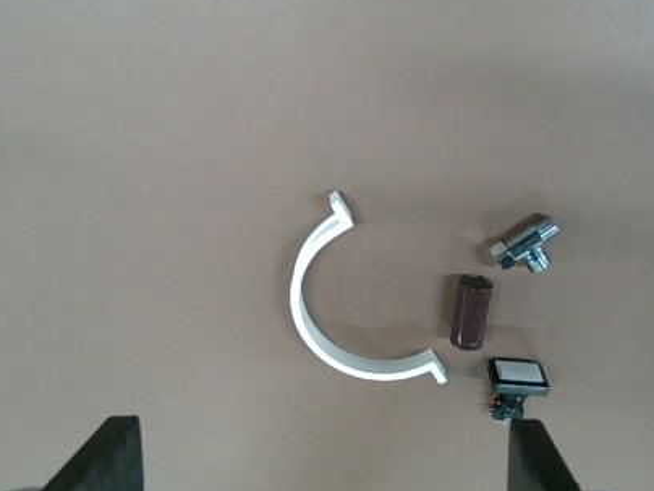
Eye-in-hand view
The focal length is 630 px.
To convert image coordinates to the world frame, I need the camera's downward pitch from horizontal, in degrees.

68

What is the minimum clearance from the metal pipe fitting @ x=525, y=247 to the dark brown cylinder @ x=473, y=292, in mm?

21

